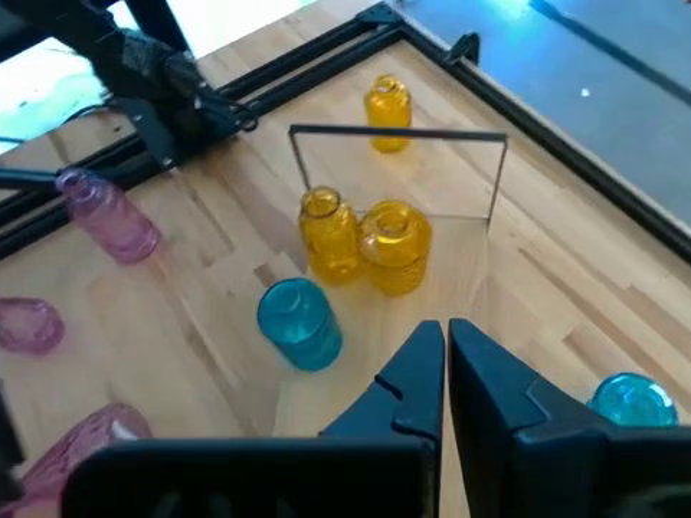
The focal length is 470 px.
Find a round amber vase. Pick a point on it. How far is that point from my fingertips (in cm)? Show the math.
Where the fingertips would meet: pixel (443, 338), depth ≈ 10.9 cm
Round amber vase: pixel (327, 222), depth ≈ 42.4 cm
Forward = object depth - fingertip depth = 42.4 - 10.9 = 31.5 cm
Right of the fingertips ≈ -7.5 cm
Down from the fingertips ≈ -5.2 cm
Total distance = √(forward² + right² + down²) = √(31.5² + (-7.5)² + (-5.2)²) = 32.8 cm
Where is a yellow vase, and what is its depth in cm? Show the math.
Pixel: (395, 242)
Edge pixels: (360, 248), (429, 248)
Size in the image = 429 - 360 = 69 px
Real size ≈ 6.5 cm
Distance from the camera = focal length · real size / size in the image = 470 · 6.5 / 69 = 44.3 cm
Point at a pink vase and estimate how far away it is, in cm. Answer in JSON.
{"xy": [20, 321], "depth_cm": 48.5}
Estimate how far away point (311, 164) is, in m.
0.645
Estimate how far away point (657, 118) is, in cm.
179.1
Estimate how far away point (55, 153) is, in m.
0.679
